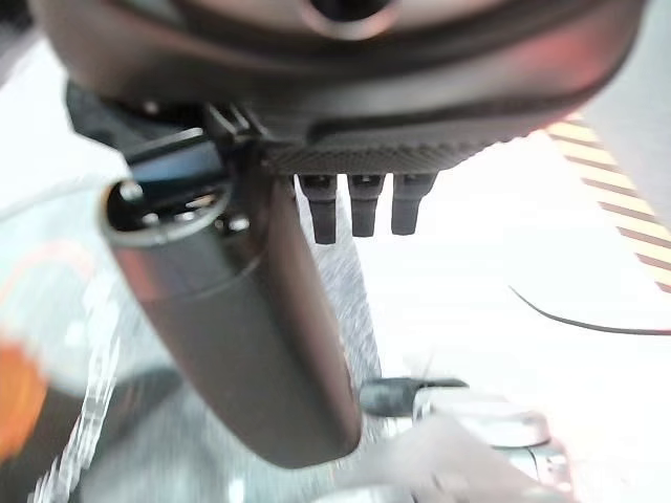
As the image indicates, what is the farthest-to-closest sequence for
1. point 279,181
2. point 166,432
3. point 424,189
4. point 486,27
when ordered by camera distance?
point 166,432 → point 424,189 → point 279,181 → point 486,27

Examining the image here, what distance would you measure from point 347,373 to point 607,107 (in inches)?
27.53

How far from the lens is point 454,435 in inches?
6.03

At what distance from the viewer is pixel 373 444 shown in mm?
175

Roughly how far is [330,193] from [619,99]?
675mm

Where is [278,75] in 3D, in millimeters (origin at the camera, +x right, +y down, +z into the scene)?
(-7, -24, 41)

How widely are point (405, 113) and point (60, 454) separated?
11.64 inches

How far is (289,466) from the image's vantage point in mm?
88

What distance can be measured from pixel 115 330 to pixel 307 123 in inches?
10.54

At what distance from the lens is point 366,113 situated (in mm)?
45

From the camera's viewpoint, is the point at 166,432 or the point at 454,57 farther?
the point at 166,432

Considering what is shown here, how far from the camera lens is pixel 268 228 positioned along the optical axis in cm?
5.4

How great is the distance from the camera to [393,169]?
0.072 meters

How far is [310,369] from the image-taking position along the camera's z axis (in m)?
0.072

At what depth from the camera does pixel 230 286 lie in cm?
5.1

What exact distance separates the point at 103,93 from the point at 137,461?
0.804ft

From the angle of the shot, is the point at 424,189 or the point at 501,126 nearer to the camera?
the point at 501,126

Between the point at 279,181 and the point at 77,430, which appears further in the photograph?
the point at 77,430

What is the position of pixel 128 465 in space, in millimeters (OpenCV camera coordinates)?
(-133, 135, 207)

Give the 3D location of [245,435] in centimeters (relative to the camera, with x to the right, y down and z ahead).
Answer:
(-2.1, 4.3, 7.7)

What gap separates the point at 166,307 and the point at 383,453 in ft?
0.458

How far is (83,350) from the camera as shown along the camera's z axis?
0.243 m

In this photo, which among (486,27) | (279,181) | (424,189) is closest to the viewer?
(486,27)
